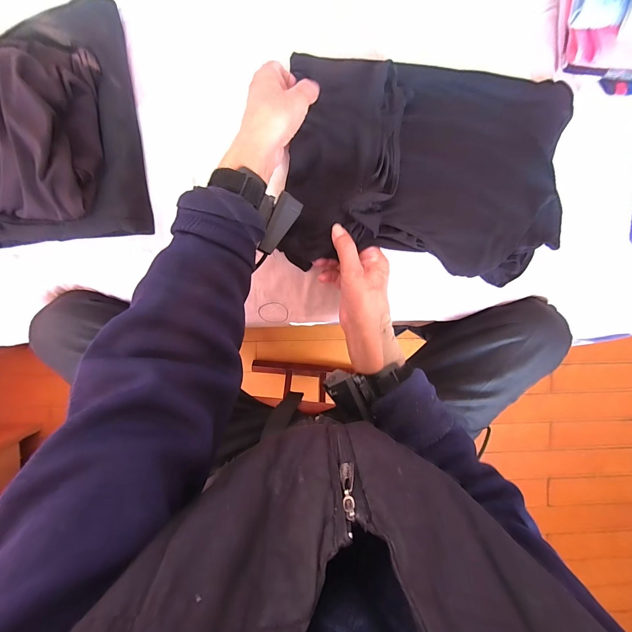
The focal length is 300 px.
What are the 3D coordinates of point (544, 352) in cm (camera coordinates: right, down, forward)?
(31.5, 5.1, 41.5)

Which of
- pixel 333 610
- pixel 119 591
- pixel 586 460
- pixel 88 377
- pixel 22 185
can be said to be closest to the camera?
pixel 119 591

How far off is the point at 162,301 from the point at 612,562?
60.31 inches

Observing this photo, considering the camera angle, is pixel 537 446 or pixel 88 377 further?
pixel 537 446

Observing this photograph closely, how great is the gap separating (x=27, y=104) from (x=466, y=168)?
49.6 cm

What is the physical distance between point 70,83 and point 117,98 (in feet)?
0.142

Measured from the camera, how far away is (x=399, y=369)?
328 mm

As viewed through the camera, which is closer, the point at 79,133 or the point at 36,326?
the point at 79,133

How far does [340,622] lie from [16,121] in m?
0.513

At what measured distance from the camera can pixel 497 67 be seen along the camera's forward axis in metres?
0.424

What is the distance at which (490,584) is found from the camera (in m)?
0.158

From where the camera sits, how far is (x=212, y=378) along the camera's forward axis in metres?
0.251

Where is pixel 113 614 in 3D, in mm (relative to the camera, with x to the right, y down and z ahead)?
(-86, 126, 127)

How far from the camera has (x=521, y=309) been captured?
432 millimetres

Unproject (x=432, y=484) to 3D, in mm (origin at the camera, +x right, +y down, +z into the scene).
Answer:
(81, 118, 210)

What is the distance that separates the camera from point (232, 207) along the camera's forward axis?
0.273 m

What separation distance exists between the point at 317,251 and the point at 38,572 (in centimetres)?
32.8

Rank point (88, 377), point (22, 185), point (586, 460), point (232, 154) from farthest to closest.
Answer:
point (586, 460)
point (22, 185)
point (232, 154)
point (88, 377)

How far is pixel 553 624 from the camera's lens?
0.488ft

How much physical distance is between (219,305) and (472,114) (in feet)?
1.276

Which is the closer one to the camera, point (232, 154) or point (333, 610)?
point (333, 610)

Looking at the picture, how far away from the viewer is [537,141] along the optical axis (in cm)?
38.0

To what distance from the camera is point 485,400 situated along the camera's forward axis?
0.428 m
